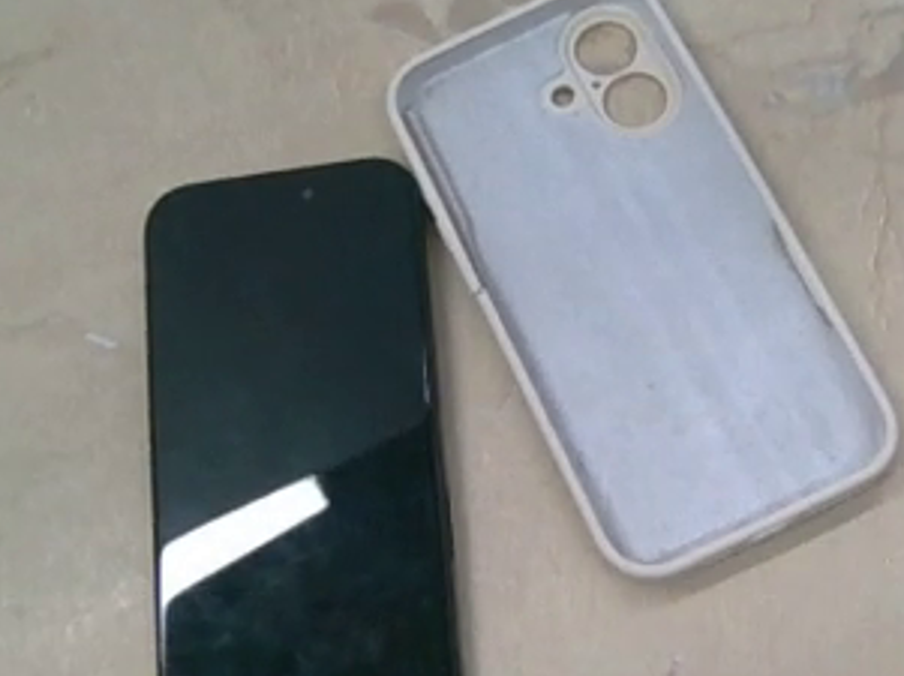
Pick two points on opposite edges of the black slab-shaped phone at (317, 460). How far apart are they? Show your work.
Physical size: about 7.0 cm
Edges: (153, 473), (440, 451)
Apparent size = sqrt((440 - 153)^2 + (473 - 451)^2) = 288 px
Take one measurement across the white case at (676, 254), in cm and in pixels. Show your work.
Physical size: about 7.6 cm
Edges: (503, 342), (776, 204)
Apparent size = sqrt((776 - 503)^2 + (342 - 204)^2) = 306 px
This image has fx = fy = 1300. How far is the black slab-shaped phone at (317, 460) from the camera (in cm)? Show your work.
Distance from the camera = focal length * physical size / apparent size = 1300 * 7.0 / 288 = 31.6 cm
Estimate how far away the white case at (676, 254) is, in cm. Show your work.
Distance from the camera = focal length * physical size / apparent size = 1300 * 7.6 / 306 = 32.3 cm
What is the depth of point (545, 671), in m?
0.299
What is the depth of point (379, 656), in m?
0.295
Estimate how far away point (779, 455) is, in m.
0.305
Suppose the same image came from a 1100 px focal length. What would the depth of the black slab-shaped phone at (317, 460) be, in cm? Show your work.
Distance from the camera = focal length * physical size / apparent size = 1100 * 7.0 / 288 = 26.7 cm
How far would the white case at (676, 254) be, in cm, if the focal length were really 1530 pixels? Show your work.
Distance from the camera = focal length * physical size / apparent size = 1530 * 7.6 / 306 = 38.0 cm
